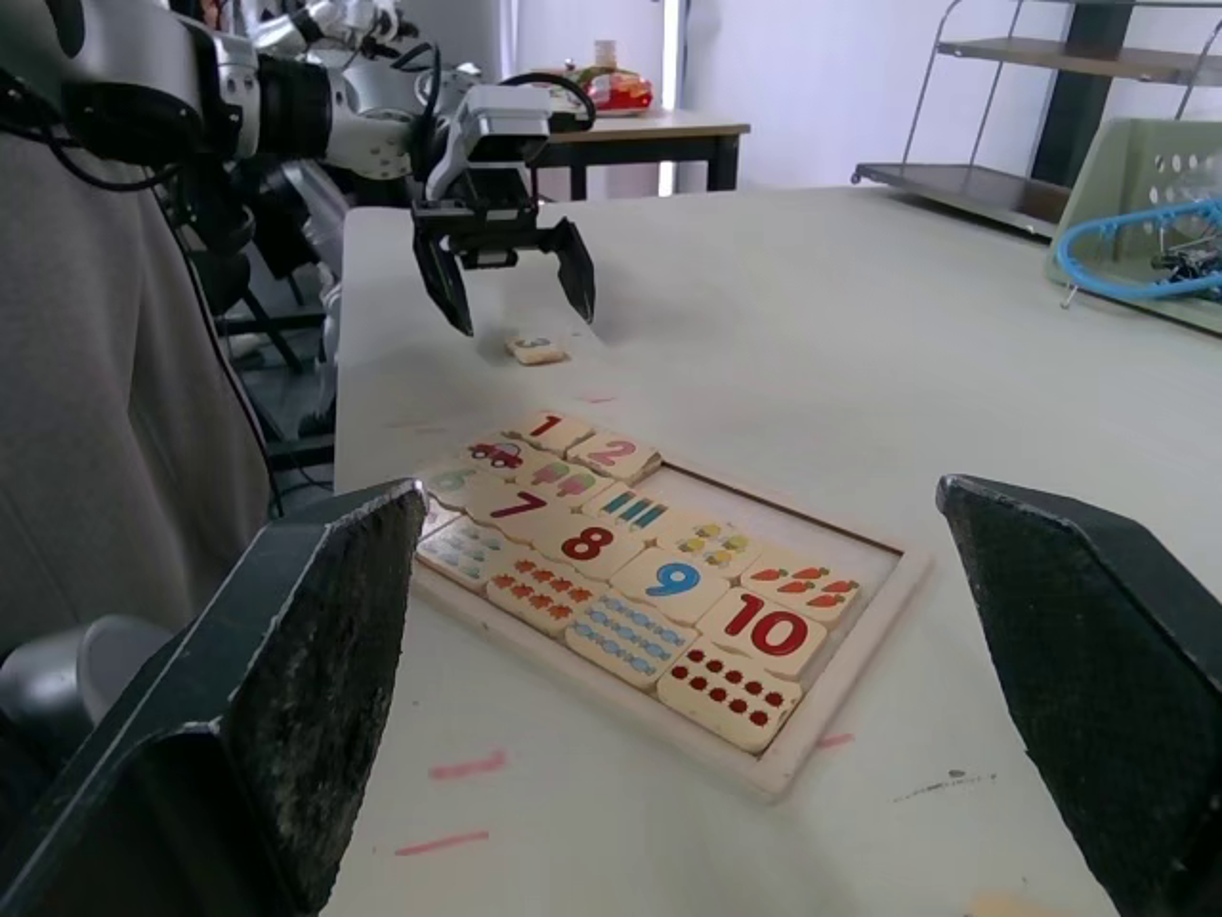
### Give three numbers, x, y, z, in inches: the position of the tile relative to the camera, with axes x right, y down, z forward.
(1.2, 2.6, 8.4)

